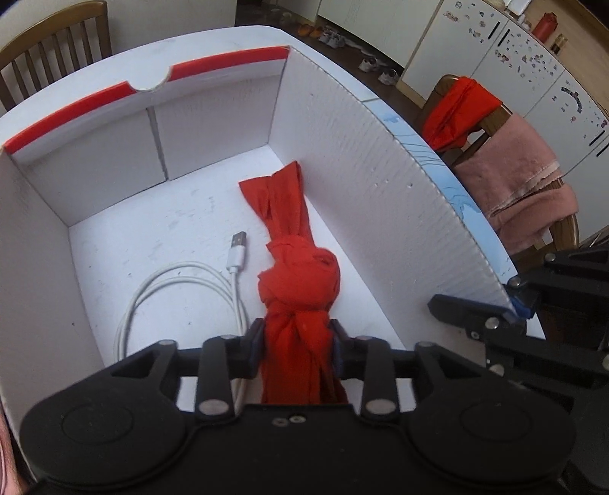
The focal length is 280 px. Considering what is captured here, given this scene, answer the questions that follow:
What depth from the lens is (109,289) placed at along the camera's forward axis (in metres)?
0.17

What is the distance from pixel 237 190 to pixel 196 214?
0.04 meters

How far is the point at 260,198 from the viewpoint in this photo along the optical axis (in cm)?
20.4

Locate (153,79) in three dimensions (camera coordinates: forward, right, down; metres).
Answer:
(0.258, -0.177, -0.217)

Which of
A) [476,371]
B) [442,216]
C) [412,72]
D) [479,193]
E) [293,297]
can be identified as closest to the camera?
[476,371]

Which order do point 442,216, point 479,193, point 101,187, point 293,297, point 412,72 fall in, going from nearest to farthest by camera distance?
point 442,216
point 293,297
point 101,187
point 479,193
point 412,72

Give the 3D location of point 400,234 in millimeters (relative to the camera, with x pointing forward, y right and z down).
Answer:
(154, 57, -14)

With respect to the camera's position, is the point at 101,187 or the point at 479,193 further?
the point at 479,193

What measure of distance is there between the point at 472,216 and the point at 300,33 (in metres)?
2.31

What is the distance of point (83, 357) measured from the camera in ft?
0.41

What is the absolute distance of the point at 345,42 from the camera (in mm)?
1737

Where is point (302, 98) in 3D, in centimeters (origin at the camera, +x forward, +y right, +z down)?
(17.1, 0.2, -10.9)

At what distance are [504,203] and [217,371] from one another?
0.60 metres

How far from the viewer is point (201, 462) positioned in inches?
1.66

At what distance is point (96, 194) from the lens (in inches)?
6.60

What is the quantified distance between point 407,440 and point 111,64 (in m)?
0.48

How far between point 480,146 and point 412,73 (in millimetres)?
1463

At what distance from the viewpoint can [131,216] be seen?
19.1 centimetres

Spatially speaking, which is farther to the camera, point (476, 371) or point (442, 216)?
point (442, 216)

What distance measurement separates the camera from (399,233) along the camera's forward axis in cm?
15.4

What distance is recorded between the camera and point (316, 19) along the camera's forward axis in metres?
1.75

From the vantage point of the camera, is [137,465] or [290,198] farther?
[290,198]

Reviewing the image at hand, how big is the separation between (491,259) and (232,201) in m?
0.26
